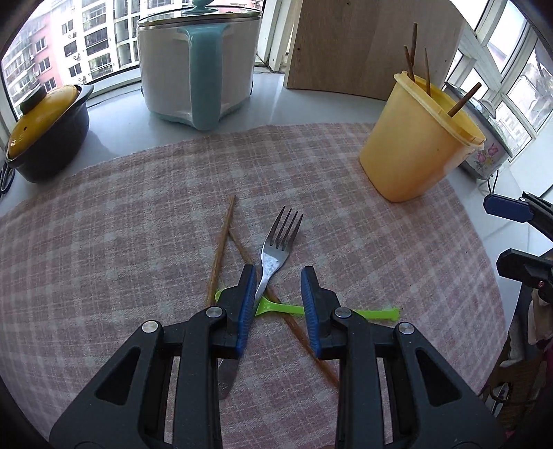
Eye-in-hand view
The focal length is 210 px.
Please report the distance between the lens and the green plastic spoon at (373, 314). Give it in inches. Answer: That's 6.7 in.
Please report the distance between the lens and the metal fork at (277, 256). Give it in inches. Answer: That's 7.3 in.
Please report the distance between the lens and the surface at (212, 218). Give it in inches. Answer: That's 7.6 in.
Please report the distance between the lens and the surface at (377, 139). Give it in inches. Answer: That's 9.0 in.
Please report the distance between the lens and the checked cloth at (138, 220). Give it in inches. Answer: That's 6.9 in.
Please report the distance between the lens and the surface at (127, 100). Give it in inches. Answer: That's 10.5 in.
